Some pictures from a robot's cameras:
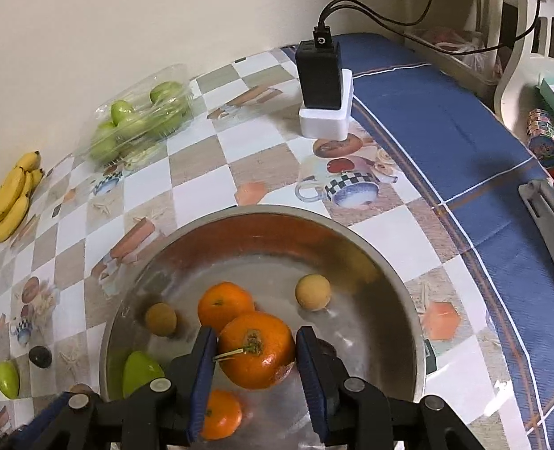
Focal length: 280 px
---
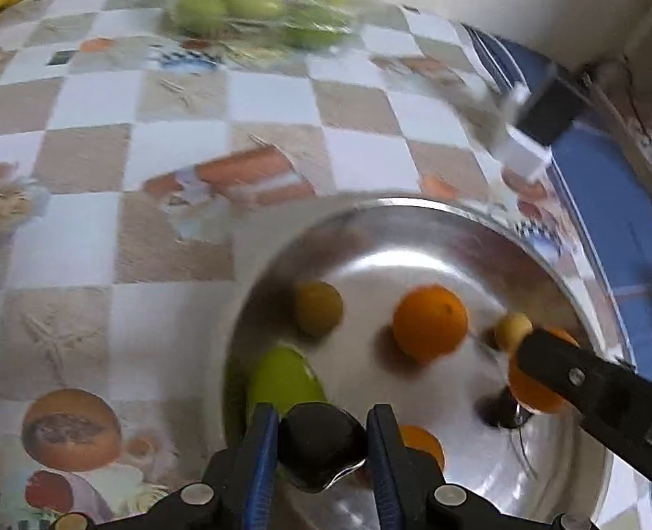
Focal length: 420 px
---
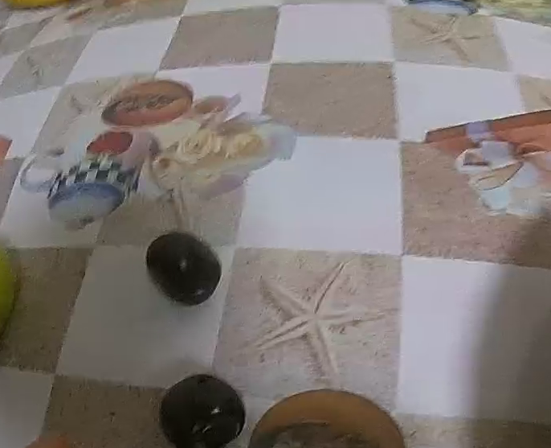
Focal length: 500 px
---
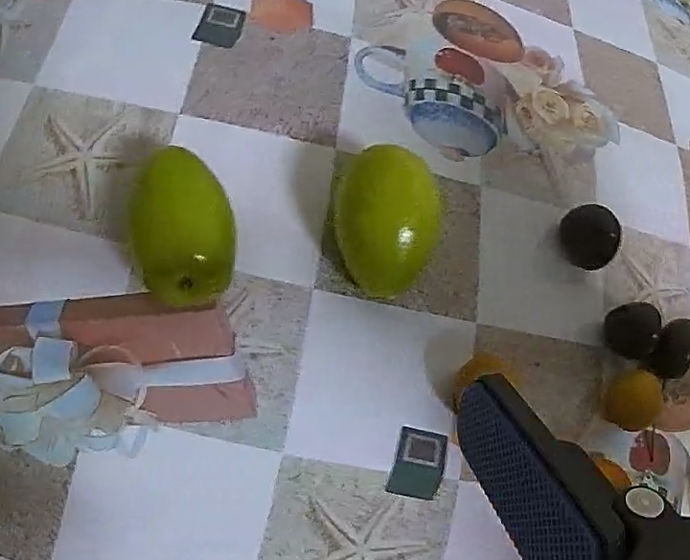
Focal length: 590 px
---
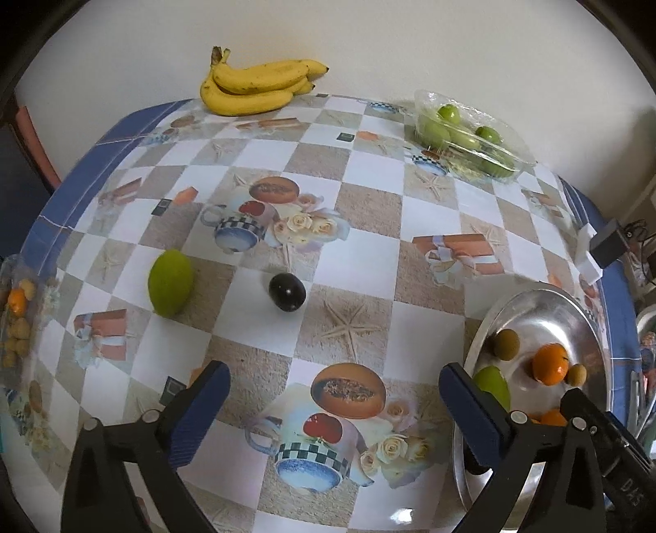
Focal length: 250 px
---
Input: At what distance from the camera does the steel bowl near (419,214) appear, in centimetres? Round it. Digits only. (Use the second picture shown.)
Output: 24
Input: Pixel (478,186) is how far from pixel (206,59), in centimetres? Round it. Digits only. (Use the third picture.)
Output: 17
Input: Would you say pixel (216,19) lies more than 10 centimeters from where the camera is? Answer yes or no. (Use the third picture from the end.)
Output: yes
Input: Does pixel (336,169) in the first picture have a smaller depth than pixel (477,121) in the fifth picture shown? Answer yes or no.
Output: yes
